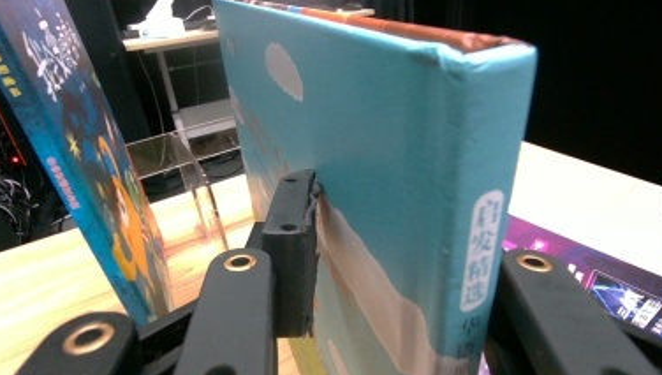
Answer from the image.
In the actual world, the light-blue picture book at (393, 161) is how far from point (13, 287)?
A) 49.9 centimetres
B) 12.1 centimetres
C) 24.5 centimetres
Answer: A
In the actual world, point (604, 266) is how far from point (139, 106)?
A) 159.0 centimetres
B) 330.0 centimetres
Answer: A
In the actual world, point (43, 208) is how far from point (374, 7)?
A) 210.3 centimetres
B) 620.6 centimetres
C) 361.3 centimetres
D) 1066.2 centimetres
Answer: A
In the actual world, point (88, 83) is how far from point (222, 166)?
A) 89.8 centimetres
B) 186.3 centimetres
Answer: B
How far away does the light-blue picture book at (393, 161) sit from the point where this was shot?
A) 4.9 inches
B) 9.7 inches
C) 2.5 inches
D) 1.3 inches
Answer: C
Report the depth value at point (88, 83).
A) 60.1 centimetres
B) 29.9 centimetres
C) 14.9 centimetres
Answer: B
